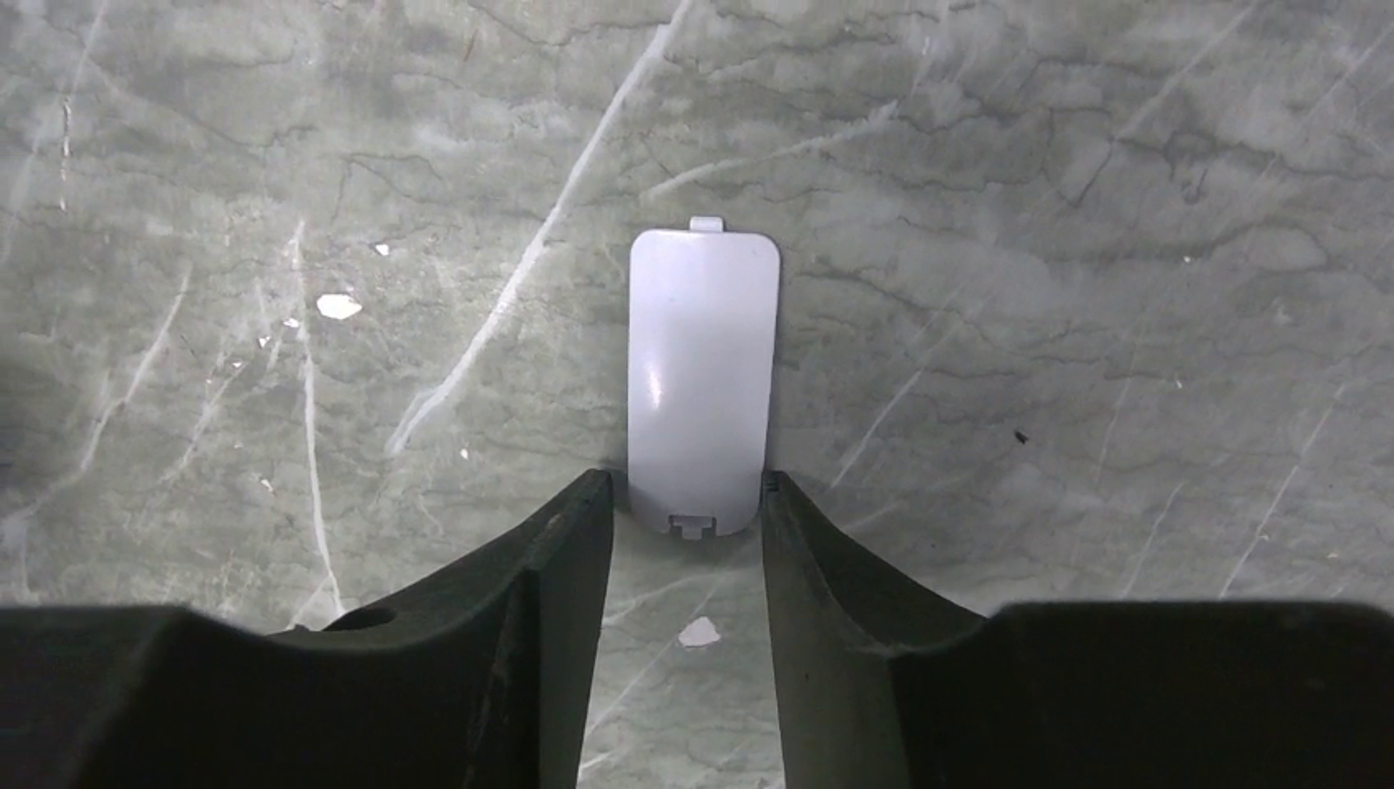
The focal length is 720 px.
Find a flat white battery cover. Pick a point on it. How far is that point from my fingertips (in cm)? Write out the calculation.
Where the fingertips would meet: pixel (682, 481), depth ≈ 14.9 cm
Flat white battery cover: pixel (702, 372), depth ≈ 14.0 cm
Forward = object depth - fingertip depth = 14.0 - 14.9 = -0.9 cm
Right of the fingertips ≈ 0.4 cm
Down from the fingertips ≈ -2.2 cm
Straight-line distance = √(forward² + right² + down²) = √((-0.9)² + 0.4² + (-2.2)²) = 2.4 cm
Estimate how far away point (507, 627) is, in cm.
7.2
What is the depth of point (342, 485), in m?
0.154
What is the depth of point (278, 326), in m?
0.139
